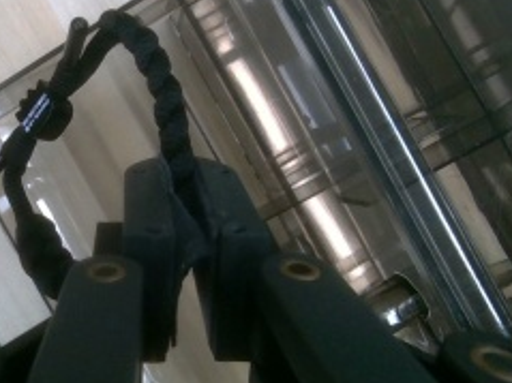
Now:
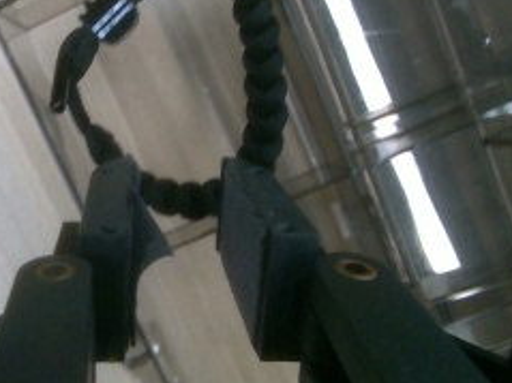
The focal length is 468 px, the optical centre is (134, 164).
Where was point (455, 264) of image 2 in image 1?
hidden
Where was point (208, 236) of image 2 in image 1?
hidden
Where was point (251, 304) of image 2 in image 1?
on the gripper
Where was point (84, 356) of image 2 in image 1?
on the gripper
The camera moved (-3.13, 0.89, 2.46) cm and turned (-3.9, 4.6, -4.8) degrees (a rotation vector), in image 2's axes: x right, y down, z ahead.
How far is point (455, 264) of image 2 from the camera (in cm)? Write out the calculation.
In image 1: hidden, so can't triangulate
Depth by eye ≈ 17.5 cm
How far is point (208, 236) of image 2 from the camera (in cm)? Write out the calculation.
In image 1: hidden, so can't triangulate
Depth by eye ≈ 17.0 cm
